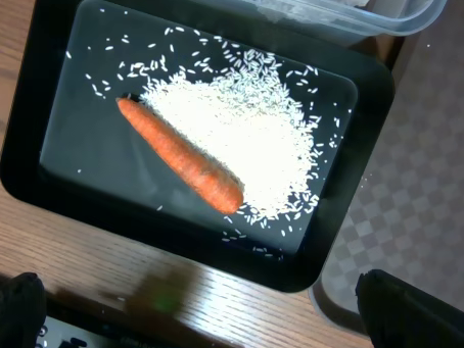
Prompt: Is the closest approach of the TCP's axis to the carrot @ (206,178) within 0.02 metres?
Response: No

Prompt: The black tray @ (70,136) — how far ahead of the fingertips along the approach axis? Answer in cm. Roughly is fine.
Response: ~21 centimetres

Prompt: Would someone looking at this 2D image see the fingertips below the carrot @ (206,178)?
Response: Yes

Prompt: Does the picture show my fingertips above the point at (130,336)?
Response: Yes

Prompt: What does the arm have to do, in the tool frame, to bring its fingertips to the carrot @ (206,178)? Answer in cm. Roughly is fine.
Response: 1 centimetre to the right, then 5 centimetres down, then 16 centimetres forward

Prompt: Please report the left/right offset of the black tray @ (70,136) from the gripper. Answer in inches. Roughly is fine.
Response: 5 inches to the left

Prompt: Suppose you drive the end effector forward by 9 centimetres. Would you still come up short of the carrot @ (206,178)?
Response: Yes

